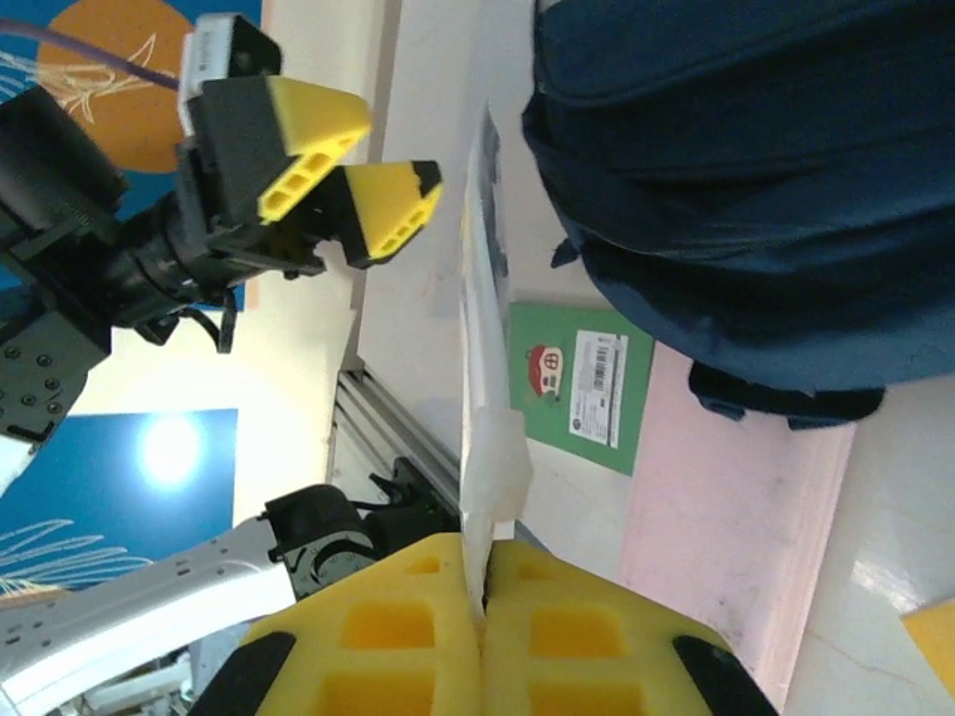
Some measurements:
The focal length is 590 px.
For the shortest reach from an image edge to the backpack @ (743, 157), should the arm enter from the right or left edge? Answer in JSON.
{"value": "right"}

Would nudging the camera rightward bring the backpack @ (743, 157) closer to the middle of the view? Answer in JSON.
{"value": "yes"}

